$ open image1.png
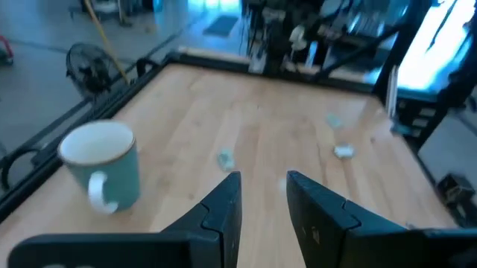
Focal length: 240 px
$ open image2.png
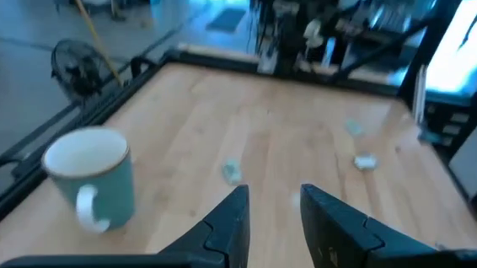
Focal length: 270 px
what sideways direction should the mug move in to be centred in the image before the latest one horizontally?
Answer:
Right
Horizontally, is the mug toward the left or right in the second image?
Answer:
Left
